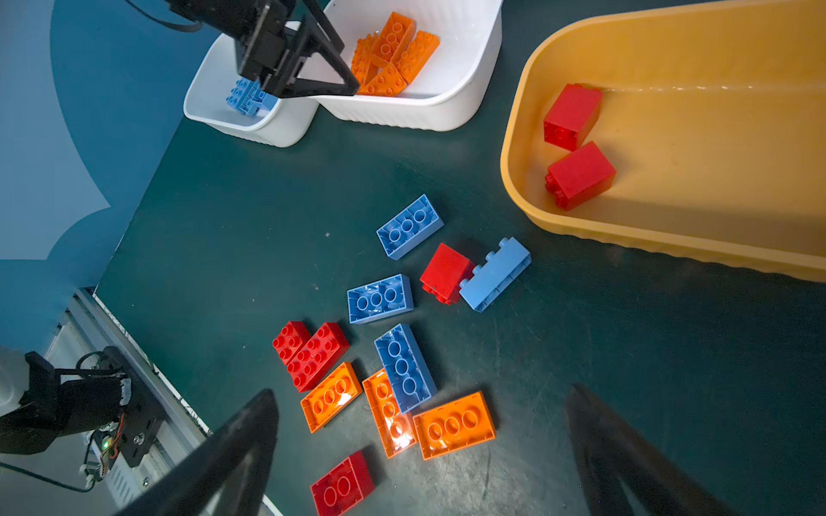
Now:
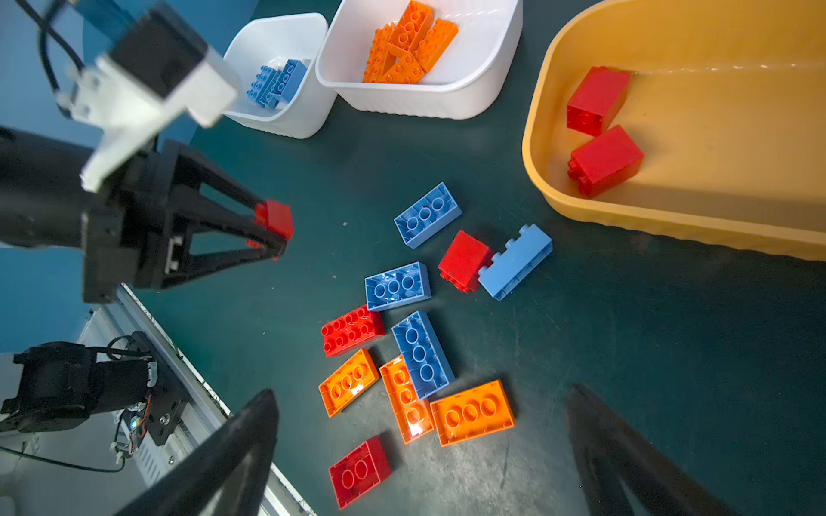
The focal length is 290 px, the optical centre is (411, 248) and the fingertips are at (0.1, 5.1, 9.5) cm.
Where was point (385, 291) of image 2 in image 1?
[368, 304]
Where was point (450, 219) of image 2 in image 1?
[432, 230]
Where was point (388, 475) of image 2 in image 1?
[371, 490]
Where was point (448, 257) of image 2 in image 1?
[430, 269]
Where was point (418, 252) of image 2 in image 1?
[401, 264]
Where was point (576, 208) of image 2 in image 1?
[552, 223]
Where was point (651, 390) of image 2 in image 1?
[626, 398]
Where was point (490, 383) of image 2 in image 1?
[472, 395]
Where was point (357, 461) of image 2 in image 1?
[339, 477]
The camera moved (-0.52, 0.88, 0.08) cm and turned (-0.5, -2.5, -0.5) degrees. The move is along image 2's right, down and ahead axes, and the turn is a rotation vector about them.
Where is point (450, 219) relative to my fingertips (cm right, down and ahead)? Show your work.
In image 1: (432, 230)
Lens distortion: small
Without the rotation = (432, 230) rotated by (0.5, 2.5, 0.5) degrees = (445, 228)
Disparity in y = 228 - 219 = 9 px, too small to triangulate
Estimated depth ≈ 30.3 cm
Right of the camera ≈ 4.1 cm
Down from the camera ≈ -2.8 cm
Offset = (right, down, depth) - fingertips = (4.1, -2.8, 30.3) - (0.1, 5.1, 9.5) = (4.0, -7.9, 20.8) cm
Between the fingers? no
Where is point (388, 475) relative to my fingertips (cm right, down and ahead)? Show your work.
In image 1: (371, 490)
Lens distortion: small
Without the rotation = (371, 490) rotated by (0.5, 2.5, 0.5) degrees = (382, 484)
Disparity in y = 484 - 475 = 9 px, too small to triangulate
Estimated depth ≈ 26.0 cm
Right of the camera ≈ -2.0 cm
Down from the camera ≈ 19.1 cm
Offset = (right, down, depth) - fingertips = (-2.0, 19.1, 26.0) - (0.1, 5.1, 9.5) = (-2.1, 14.0, 16.5) cm
Between the fingers? no
